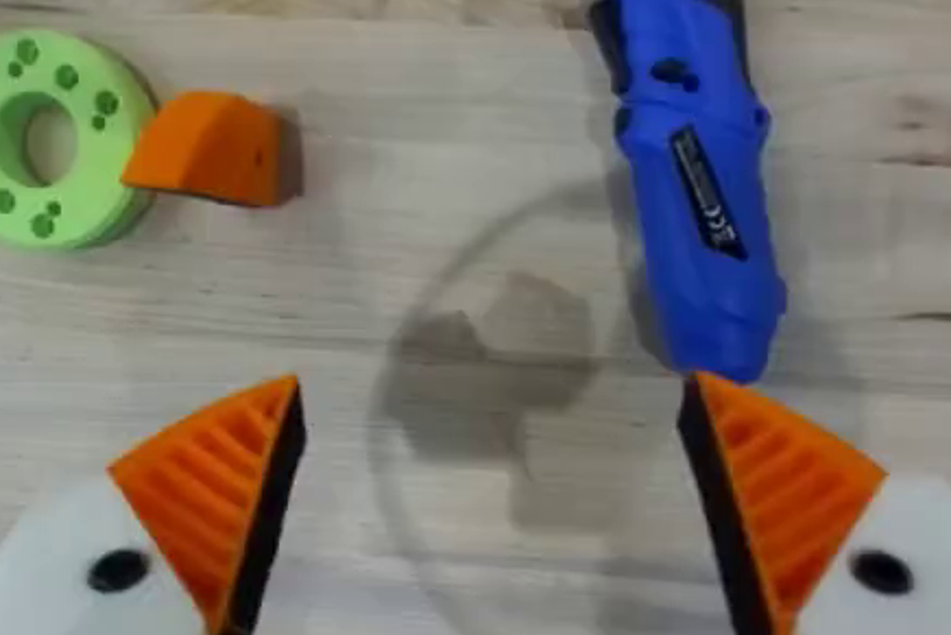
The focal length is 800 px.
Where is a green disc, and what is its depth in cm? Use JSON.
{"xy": [31, 68], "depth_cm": 31.9}
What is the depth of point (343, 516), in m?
0.353
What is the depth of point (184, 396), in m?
0.352
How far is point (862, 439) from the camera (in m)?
0.329
